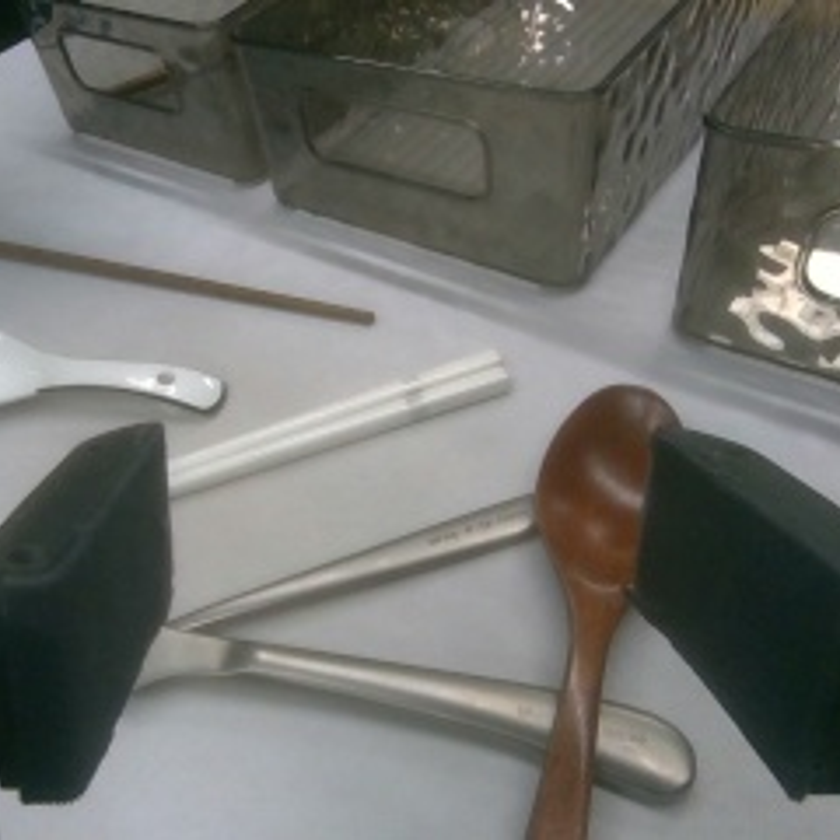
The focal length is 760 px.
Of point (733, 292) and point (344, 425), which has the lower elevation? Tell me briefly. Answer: It's point (344, 425).
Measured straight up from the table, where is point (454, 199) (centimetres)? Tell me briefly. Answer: It's 3.0 centimetres up.
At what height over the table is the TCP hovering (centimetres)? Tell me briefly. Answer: The tips are 10.3 centimetres up.
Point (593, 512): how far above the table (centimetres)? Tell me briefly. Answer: Its height is 1.5 centimetres.
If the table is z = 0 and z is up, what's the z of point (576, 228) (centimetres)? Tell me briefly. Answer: Its height is 2.9 centimetres.
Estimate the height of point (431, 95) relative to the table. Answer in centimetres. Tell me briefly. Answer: It's 7.0 centimetres up.
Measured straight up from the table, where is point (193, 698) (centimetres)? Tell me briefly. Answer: Its height is 0.0 centimetres.
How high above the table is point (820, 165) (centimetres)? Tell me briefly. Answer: Its height is 7.2 centimetres.
